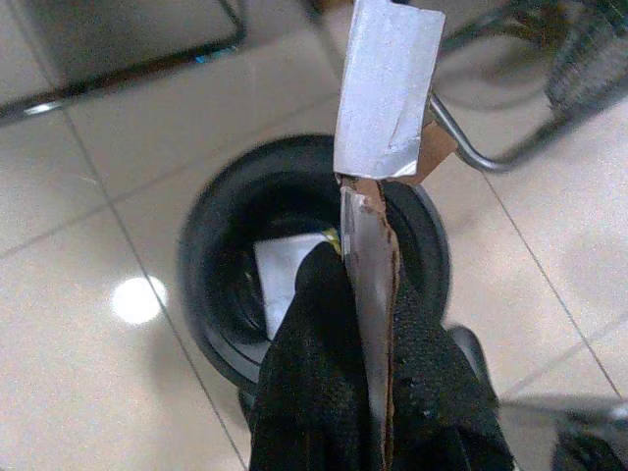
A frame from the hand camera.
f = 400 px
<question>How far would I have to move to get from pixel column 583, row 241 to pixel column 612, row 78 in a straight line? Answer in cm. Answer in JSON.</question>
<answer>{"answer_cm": 33.6}</answer>
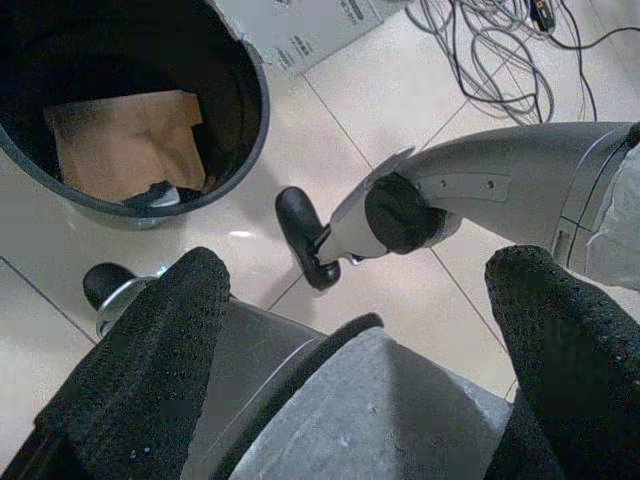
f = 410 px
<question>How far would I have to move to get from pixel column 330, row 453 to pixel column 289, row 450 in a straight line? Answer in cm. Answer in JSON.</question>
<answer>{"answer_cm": 1.1}</answer>
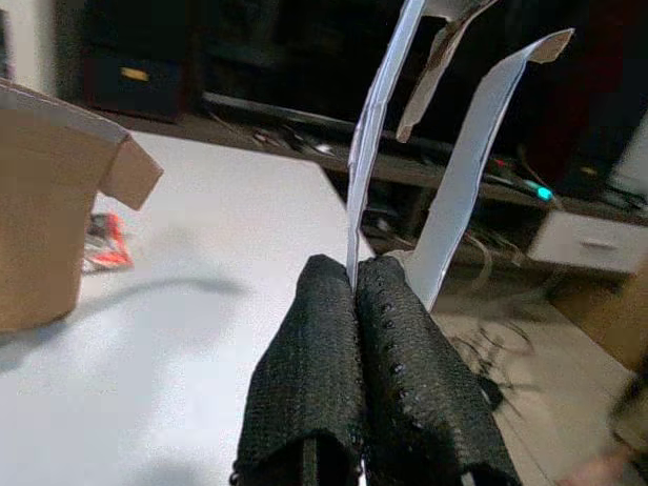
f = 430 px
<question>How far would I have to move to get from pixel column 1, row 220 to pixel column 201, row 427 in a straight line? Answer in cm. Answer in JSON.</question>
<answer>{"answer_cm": 16.7}</answer>
